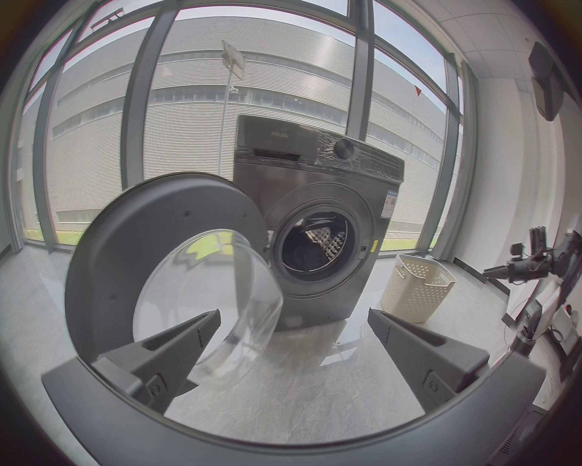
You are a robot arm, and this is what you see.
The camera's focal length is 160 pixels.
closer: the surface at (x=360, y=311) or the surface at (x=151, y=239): surface at (x=151, y=239)
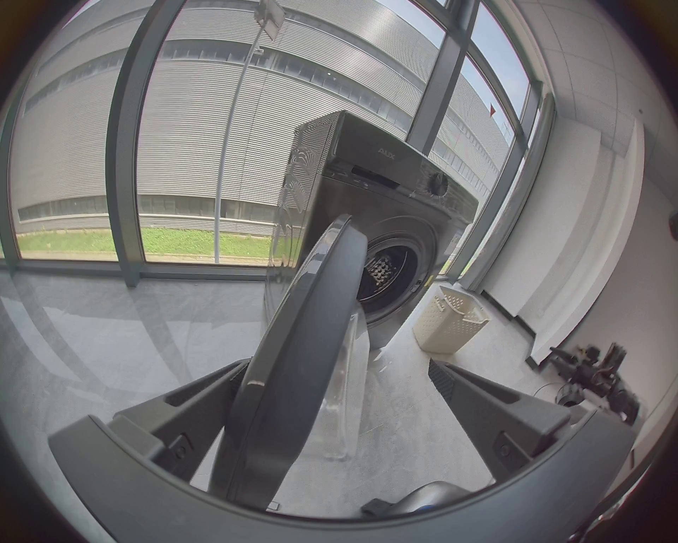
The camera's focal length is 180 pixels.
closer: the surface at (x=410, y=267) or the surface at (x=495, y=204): surface at (x=410, y=267)
